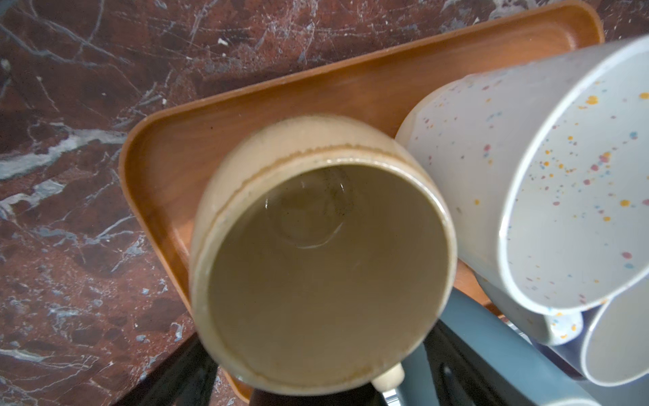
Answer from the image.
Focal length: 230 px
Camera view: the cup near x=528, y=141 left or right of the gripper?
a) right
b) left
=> a
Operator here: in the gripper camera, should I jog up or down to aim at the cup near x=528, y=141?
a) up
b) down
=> a
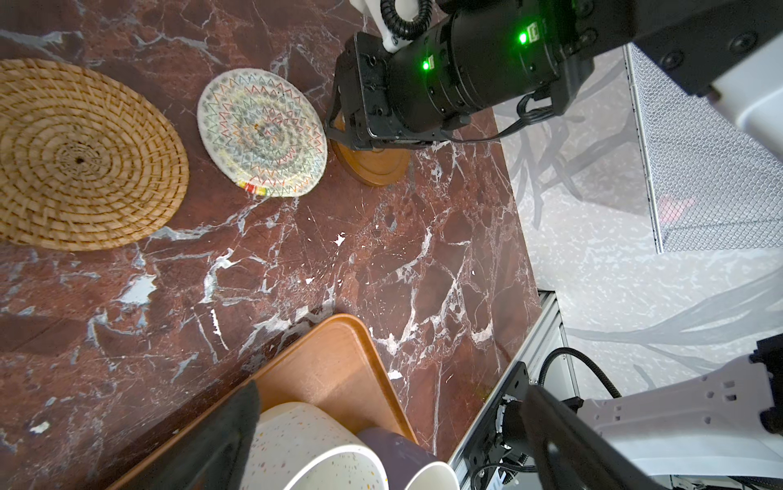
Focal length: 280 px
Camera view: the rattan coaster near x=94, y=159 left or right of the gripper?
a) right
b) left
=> b
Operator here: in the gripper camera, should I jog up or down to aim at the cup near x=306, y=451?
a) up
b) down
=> b
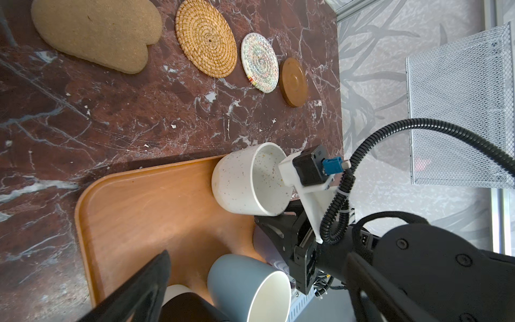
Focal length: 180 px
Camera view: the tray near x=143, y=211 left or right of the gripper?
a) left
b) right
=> a
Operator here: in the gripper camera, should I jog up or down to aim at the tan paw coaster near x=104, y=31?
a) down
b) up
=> b
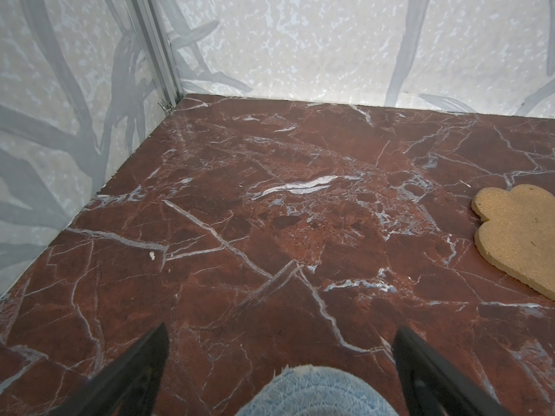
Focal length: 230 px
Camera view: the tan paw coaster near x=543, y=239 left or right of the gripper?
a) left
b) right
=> b
